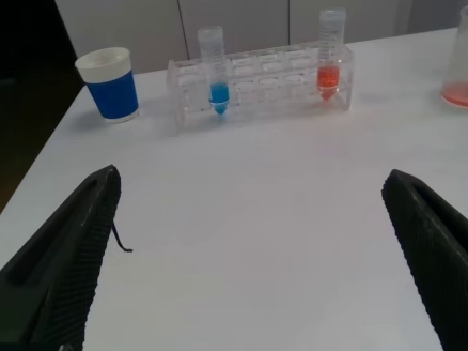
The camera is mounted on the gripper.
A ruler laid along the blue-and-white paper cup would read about 4 inches.
